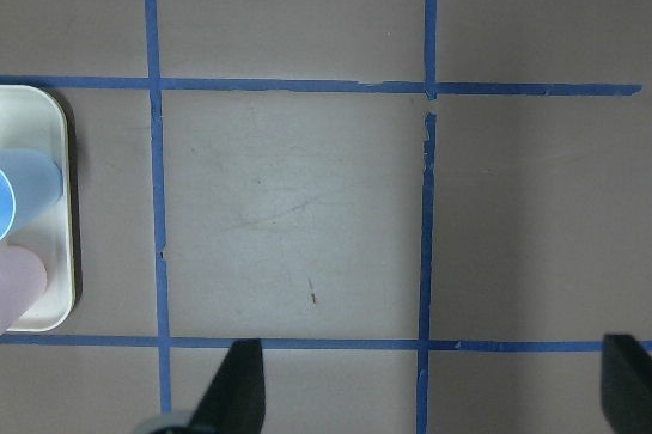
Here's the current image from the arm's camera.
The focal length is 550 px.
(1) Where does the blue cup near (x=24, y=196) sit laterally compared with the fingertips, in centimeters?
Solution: It's 29.6 cm to the left.
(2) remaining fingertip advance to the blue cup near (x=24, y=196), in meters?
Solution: 0.268 m along the approach axis.
